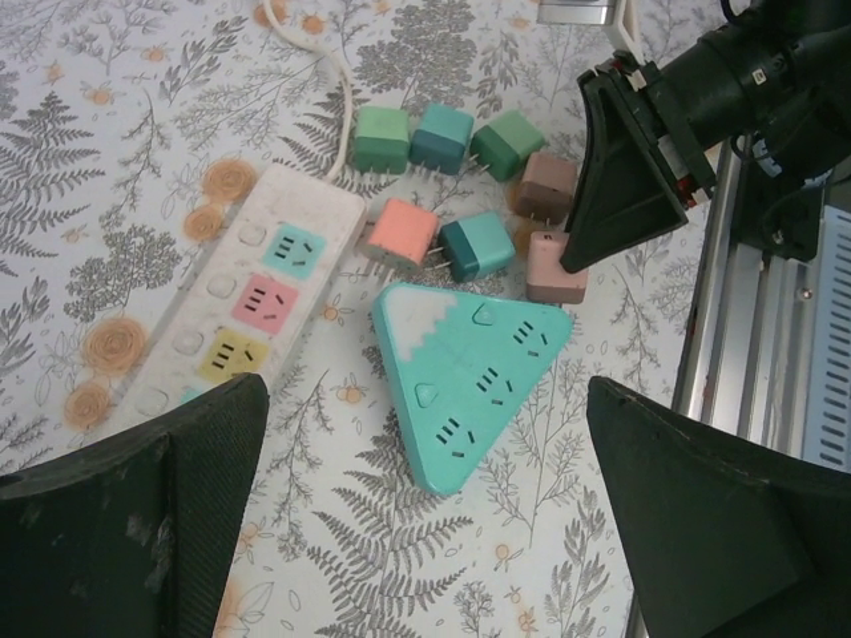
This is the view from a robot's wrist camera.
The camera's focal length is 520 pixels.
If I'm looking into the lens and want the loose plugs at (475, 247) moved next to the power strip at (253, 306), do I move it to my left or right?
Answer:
right
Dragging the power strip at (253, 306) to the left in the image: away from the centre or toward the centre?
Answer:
away from the centre
